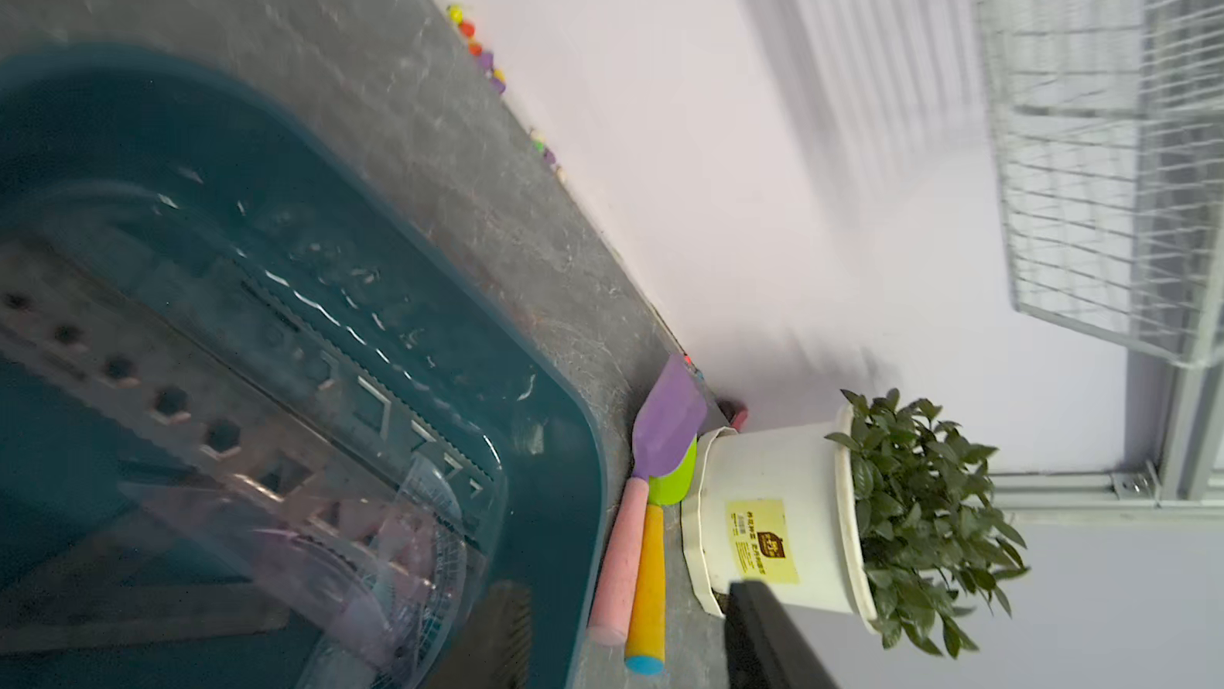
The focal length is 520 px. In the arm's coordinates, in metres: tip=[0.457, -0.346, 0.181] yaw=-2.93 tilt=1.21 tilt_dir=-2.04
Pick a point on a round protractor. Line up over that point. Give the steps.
Round protractor: at (392, 581)
Going straight down, the gripper lands at: (207, 569)
Gap right in the image: about 0.069 m
Gap up in the image: about -0.010 m
Image right, in the arm's axes = (cos(yaw), sin(yaw)) = (cos(-2.93), sin(-2.93)) = (-0.978, -0.210)
Image up, in the arm's axes = (-sin(yaw), cos(yaw)) = (0.210, -0.978)
Move = gap right * image right + gap up * image up = 0.069 * (-0.978, -0.210) + (-0.010) * (0.210, -0.978) = (-0.070, -0.005) m
New position = tip + move = (0.457, -0.346) + (-0.070, -0.005) = (0.387, -0.351) m
Length of the move = sqrt((-0.070)^2 + (-0.005)^2) = 0.070 m
Lined up before the move (within 0.02 m)? 0.070 >= 0.02, so no
